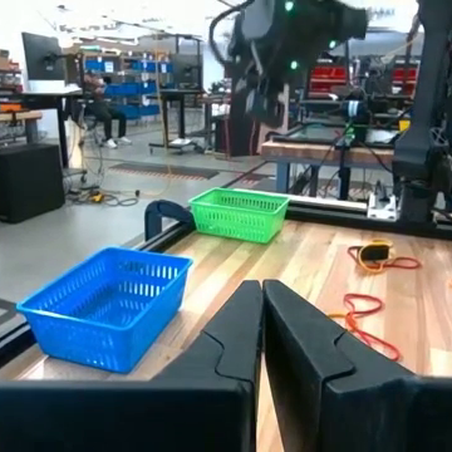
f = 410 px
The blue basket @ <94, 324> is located 26 cm from the end effector's fingertips.
